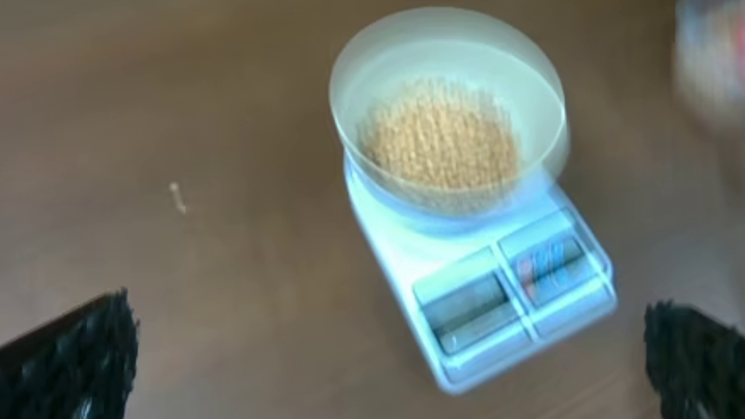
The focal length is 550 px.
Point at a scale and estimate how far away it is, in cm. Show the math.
Position in the image: (499, 275)
Endpoints: (418, 11), (518, 362)
Size in the image = sqrt((518 - 418)**2 + (362 - 11)**2) = 365 px
Real size ~ 27.1 cm
Depth = focal length * real size / size in the image = 550 * 27.1 / 365 = 40.8 cm
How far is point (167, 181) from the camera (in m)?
0.456
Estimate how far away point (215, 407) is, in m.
0.361
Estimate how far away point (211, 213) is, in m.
0.441
